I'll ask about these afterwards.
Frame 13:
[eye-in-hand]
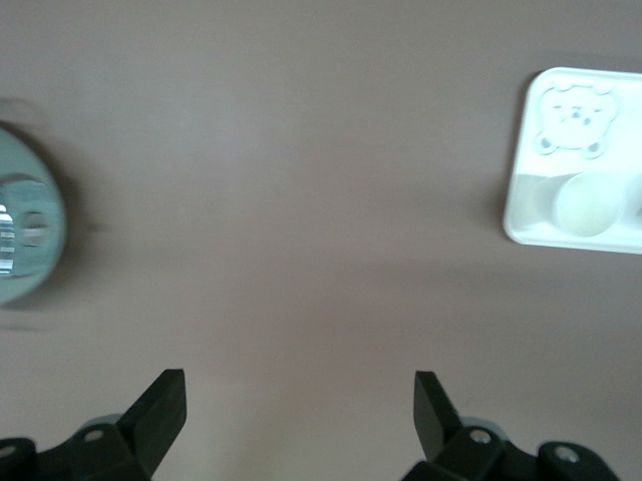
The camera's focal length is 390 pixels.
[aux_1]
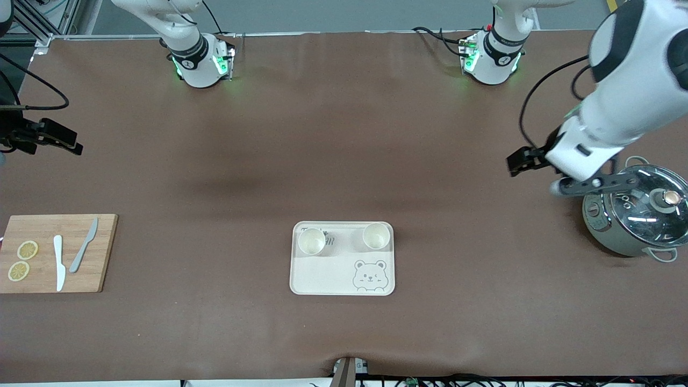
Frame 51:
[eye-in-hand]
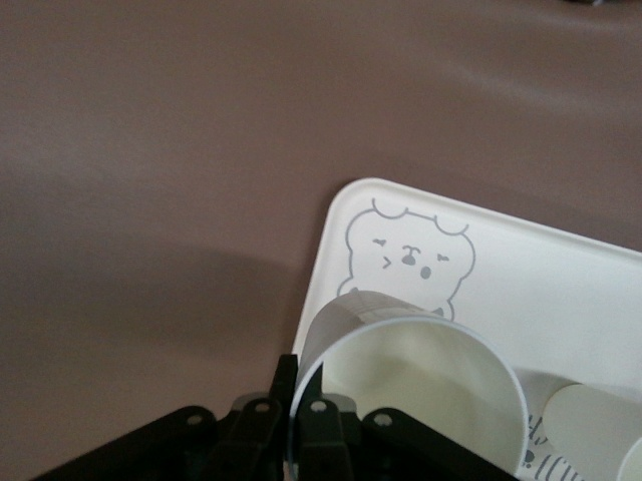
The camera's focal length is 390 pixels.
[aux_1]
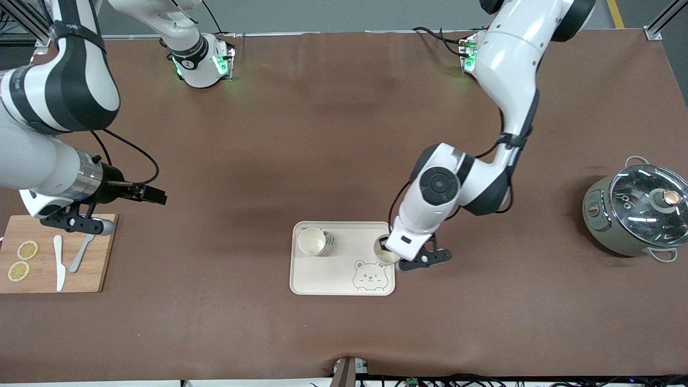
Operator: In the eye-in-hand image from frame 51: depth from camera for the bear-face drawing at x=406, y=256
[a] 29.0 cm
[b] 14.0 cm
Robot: [a] 29.0 cm
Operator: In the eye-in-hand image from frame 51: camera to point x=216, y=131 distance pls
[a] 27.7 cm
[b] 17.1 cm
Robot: [a] 27.7 cm
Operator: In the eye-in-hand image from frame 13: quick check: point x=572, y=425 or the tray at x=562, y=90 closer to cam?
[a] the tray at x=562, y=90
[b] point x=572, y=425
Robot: [a] the tray at x=562, y=90
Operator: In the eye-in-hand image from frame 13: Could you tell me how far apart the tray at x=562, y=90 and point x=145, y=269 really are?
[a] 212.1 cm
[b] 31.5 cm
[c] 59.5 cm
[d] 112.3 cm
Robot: [c] 59.5 cm
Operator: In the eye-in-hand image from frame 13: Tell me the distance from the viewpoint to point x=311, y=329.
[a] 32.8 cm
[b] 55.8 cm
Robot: [b] 55.8 cm
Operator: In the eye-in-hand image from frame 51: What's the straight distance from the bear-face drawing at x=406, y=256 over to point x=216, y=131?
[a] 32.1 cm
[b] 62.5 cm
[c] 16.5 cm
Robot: [c] 16.5 cm
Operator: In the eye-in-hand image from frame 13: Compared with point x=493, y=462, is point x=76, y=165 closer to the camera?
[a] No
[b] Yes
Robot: [a] No
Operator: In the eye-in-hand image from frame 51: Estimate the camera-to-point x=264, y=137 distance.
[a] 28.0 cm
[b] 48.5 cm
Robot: [a] 28.0 cm
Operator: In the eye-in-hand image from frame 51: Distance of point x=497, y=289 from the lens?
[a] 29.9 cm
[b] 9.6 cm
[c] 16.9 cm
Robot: [a] 29.9 cm
